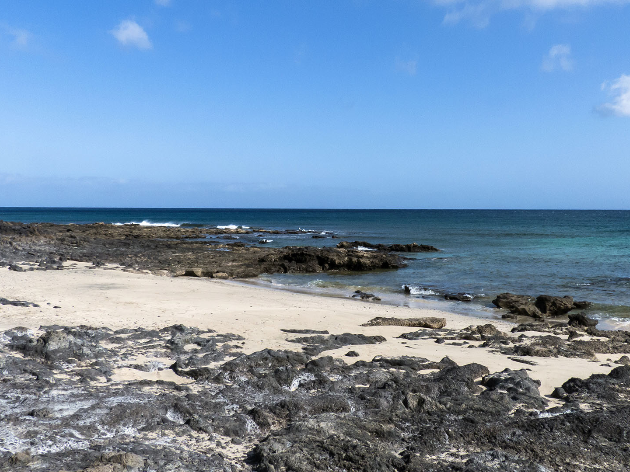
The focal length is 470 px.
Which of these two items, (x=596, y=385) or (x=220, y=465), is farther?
(x=596, y=385)

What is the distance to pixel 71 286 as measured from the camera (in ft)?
44.1

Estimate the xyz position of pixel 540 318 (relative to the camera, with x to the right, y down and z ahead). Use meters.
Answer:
(6.35, 2.33, 13.02)

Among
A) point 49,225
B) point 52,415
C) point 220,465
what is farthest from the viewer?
point 49,225

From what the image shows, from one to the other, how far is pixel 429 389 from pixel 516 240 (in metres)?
40.5

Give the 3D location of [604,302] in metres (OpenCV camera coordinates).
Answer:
(9.44, 2.18, 15.00)

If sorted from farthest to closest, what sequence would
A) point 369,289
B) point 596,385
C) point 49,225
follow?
1. point 49,225
2. point 369,289
3. point 596,385

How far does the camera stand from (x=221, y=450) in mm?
4314

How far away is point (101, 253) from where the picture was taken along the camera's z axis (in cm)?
2463

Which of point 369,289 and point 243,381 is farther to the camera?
point 369,289

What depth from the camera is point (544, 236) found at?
48438 mm

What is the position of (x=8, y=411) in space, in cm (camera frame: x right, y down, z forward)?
(-308, 176, 487)

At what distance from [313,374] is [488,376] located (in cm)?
235

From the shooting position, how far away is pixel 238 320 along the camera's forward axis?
9947 millimetres

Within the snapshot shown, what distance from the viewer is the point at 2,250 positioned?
67.3 feet

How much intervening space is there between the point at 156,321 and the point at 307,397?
16.2 feet

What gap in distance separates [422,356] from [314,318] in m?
3.48

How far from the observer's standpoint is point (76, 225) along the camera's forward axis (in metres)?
52.7

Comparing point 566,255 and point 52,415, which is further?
point 566,255

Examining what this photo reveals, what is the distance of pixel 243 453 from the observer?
428 centimetres

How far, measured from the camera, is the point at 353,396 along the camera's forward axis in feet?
18.1

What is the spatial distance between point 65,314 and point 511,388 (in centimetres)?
847

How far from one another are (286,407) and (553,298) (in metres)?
11.2
